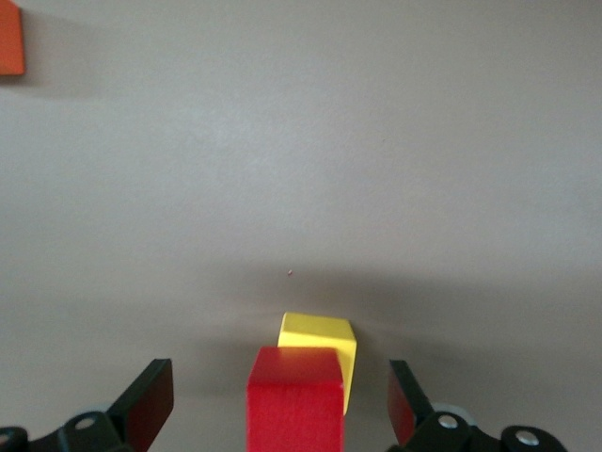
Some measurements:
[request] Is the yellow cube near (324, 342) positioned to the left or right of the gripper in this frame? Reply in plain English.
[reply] Relative to the end effector, the yellow cube near (324, 342) falls on the right.
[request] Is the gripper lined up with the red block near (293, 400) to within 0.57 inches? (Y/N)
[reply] N
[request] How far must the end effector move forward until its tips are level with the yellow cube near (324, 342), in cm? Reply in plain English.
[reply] The forward offset of the yellow cube near (324, 342) from the gripper's fingertips along the tool axis is 6.8 centimetres.
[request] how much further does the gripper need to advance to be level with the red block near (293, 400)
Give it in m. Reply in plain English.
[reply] The along-axis distance from the fingertips to the red block near (293, 400) works out to 0.018 metres.
